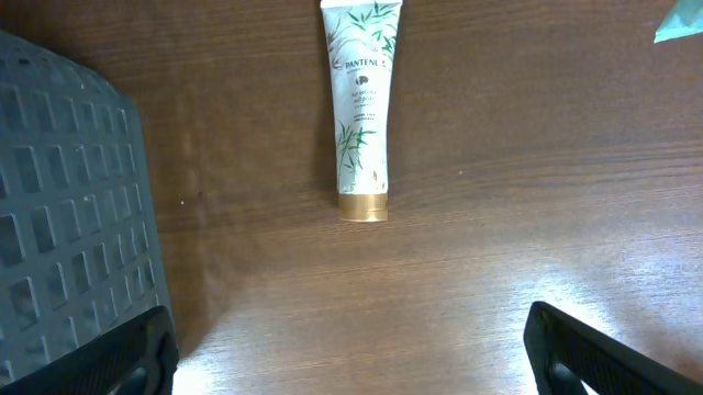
Test item: indicate whether the grey slatted basket @ (81,263) is located left or right of the gripper. Answer: Looks like left.
For alignment with the tube @ (359,20), what lateral step should the arm take? Answer: 0.6 cm right, approximately.
How far off is the tube @ (359,20) from whoever took this picture? Answer: Roughly 33.2 cm.
how much further forward from fingertips to the grey slatted basket @ (81,263) Answer: About 12.7 cm, forward only.
